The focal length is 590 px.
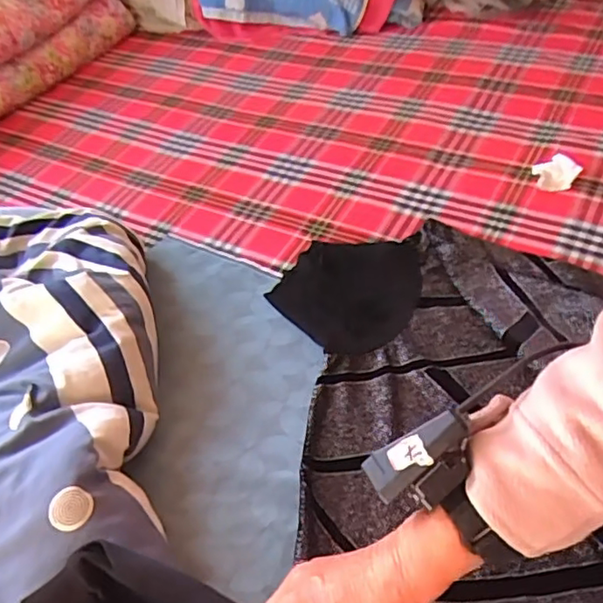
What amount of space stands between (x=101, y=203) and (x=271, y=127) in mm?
324

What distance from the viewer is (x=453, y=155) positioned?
0.941m

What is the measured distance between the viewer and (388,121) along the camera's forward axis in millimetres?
1038

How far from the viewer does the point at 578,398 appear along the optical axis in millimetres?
330

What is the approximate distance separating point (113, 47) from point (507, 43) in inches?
31.72

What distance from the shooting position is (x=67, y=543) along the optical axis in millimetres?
479

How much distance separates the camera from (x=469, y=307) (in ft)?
2.319

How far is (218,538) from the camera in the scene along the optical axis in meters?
0.569

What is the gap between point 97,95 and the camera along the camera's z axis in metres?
1.147

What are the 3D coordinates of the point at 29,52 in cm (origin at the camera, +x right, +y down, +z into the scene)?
(-50.2, -45.8, 109.3)

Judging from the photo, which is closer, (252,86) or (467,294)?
(467,294)

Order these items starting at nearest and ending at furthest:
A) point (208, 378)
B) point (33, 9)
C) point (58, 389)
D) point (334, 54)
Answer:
1. point (58, 389)
2. point (208, 378)
3. point (33, 9)
4. point (334, 54)

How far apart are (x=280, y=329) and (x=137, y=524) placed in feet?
0.967

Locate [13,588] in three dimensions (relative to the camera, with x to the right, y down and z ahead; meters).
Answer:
(-0.230, 0.230, 0.475)

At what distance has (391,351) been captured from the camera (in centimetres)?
67.6

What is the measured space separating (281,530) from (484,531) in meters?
0.268

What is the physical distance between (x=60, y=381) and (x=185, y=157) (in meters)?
0.539

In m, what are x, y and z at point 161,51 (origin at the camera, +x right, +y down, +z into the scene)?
(-0.297, -0.528, 1.255)

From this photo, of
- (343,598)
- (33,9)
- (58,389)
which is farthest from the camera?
(33,9)

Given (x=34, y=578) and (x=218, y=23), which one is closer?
(x=34, y=578)

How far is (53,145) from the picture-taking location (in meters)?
1.057

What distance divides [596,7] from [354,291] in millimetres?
908

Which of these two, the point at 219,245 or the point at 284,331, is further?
the point at 219,245
